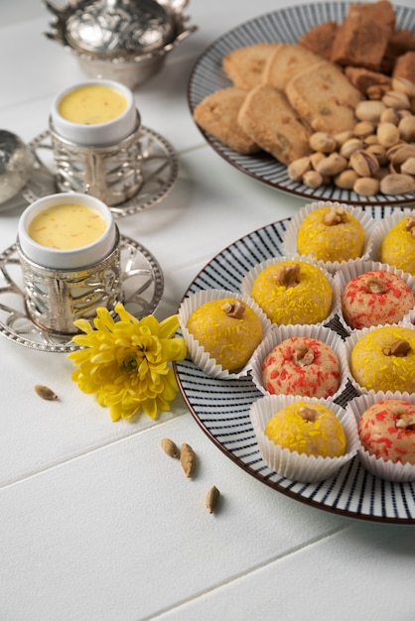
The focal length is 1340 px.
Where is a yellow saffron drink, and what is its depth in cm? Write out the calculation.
Pixel: (67, 226)
Edge pixels: (28, 229), (106, 223)
Apparent size = √((106 - 28)² + (229 - 223)²) = 78 px
Physical size ≈ 5.0 cm
Distance from the camera = focal length × physical size / apparent size = 1340 × 5.0 / 78 = 85.9 cm
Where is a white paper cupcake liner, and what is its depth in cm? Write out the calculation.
Pixel: (292, 457)
Edge pixels: (251, 421), (347, 461)
Apparent size = √((347 - 251)² + (461 - 421)²) = 104 px
Physical size ≈ 5.9 cm
Distance from the camera = focal length × physical size / apparent size = 1340 × 5.9 / 104 = 76.0 cm
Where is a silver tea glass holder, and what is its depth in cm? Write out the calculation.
Pixel: (99, 167)
Edge pixels: (54, 160), (141, 173)
Apparent size = √((141 - 54)² + (173 - 160)²) = 88 px
Physical size ≈ 6.3 cm
Distance from the camera = focal length × physical size / apparent size = 1340 × 6.3 / 88 = 95.9 cm
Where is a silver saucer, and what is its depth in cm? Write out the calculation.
Pixel: (151, 173)
Edge pixels: (34, 173), (177, 173)
Apparent size = 177 - 34 = 143 px
Physical size ≈ 10.8 cm
Distance from the camera = focal length × physical size / apparent size = 1340 × 10.8 / 143 = 101.2 cm
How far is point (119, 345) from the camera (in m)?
0.814
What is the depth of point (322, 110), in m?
1.008
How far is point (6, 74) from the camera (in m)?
1.113
